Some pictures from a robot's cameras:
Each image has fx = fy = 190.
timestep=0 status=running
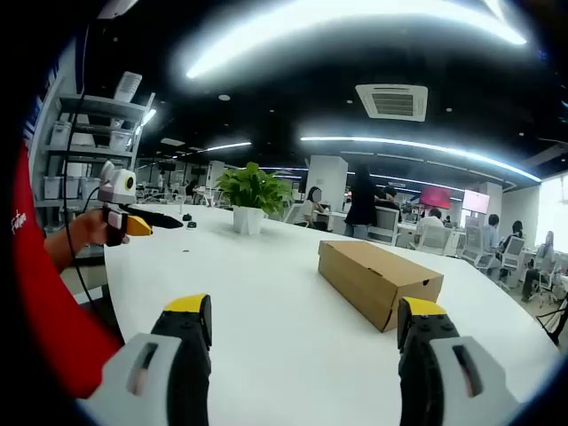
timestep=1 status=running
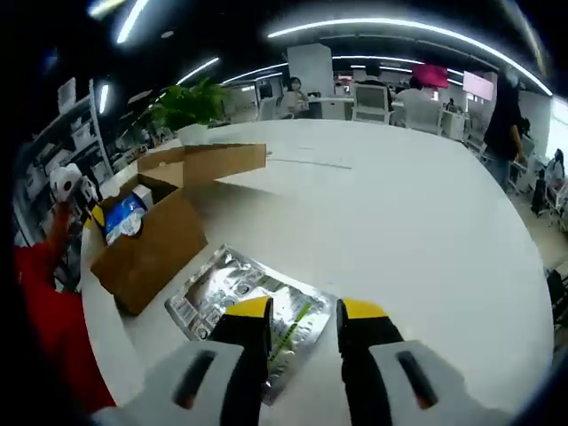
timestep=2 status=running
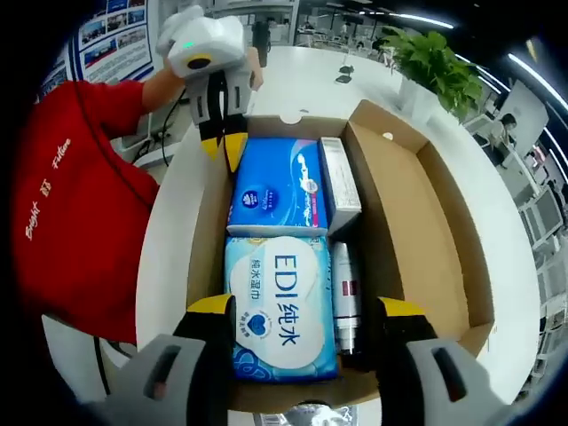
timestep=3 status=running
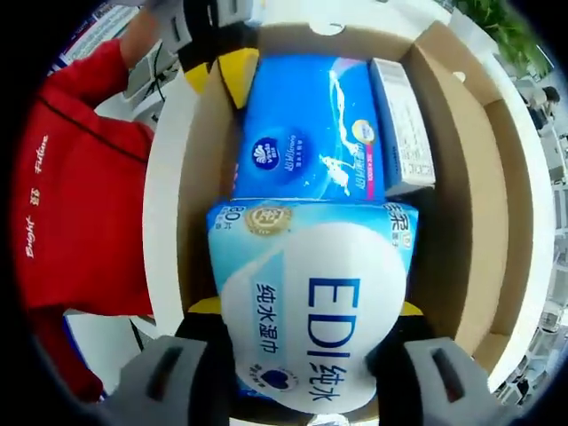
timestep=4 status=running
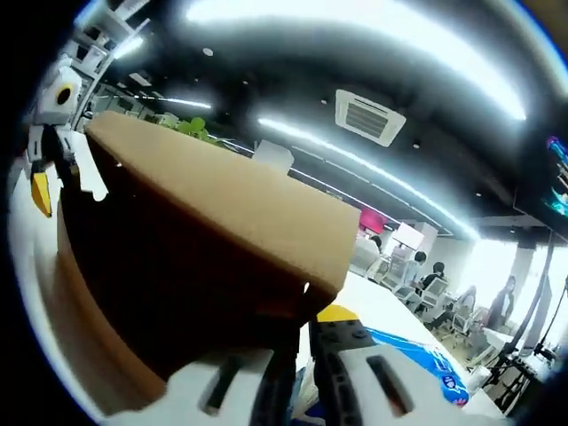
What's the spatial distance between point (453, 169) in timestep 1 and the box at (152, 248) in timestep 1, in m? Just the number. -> 0.65
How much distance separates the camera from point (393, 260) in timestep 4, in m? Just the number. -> 2.97
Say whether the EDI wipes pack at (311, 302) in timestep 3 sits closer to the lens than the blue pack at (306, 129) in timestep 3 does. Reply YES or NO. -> YES.
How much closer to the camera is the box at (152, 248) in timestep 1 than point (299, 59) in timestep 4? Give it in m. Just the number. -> 1.57
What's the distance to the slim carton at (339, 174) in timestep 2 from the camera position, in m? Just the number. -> 0.20
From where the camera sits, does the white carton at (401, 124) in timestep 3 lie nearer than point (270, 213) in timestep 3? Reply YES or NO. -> NO.
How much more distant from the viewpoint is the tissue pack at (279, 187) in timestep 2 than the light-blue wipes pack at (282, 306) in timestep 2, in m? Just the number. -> 0.06
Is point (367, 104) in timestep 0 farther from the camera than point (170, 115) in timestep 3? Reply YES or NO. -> YES.
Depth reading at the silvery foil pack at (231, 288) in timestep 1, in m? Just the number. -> 0.18
